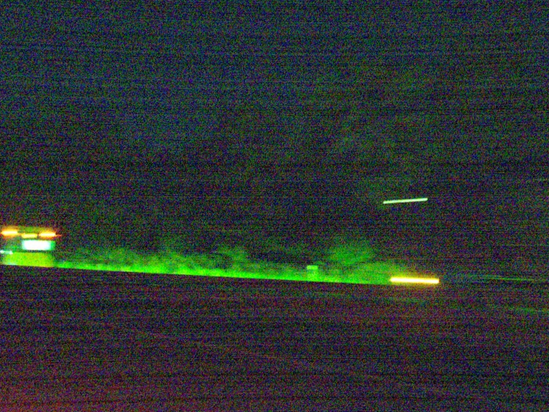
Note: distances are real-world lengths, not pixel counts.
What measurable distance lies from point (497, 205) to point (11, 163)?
64.6 meters

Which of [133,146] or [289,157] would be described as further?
[133,146]

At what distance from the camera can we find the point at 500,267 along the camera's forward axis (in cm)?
1377

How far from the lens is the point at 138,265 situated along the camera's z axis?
47230mm

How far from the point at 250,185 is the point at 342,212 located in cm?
1965

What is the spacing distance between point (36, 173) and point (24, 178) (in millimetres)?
1388

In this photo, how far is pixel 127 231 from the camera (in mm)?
59522

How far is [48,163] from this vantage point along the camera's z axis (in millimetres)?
66483

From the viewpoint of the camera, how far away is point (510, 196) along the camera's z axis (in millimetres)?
13684

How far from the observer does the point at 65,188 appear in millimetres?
69366

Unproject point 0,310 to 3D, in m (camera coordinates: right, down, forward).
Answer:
(-6.61, 2.49, 13.64)

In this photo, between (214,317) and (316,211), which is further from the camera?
(316,211)

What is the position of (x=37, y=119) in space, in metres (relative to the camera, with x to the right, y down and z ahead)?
(-34.78, -12.19, 84.15)

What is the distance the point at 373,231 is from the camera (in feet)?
166

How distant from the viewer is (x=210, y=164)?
6071 centimetres

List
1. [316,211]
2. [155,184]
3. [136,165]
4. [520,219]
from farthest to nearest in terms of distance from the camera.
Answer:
[155,184]
[136,165]
[316,211]
[520,219]

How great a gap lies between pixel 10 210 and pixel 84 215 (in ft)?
28.6

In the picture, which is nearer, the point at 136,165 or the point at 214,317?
the point at 214,317

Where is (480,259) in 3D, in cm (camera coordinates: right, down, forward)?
(572, 143, 1421)

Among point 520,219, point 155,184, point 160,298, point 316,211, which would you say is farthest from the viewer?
point 155,184

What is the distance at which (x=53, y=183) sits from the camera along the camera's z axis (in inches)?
2672

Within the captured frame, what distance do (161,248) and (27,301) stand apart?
121 ft

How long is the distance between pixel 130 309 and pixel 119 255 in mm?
44885
